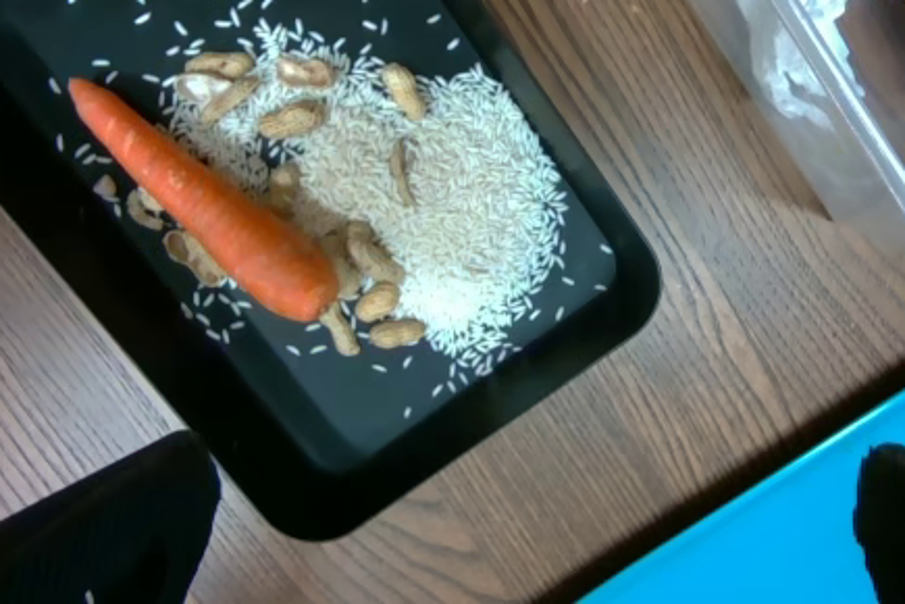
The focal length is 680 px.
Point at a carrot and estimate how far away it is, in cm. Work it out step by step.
Position in the image: (271, 259)
Edge pixels: (81, 118), (327, 303)
Size in pixels = √((327 - 81)² + (303 - 118)²) = 308 px
Actual size ≈ 12.3 cm
Depth = focal length · actual size / size in pixels = 680 · 12.3 / 308 = 27.2 cm
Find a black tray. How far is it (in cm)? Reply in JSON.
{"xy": [317, 471], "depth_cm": 30.6}
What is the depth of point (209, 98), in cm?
27.8
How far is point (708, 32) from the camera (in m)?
0.295
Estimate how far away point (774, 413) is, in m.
0.321
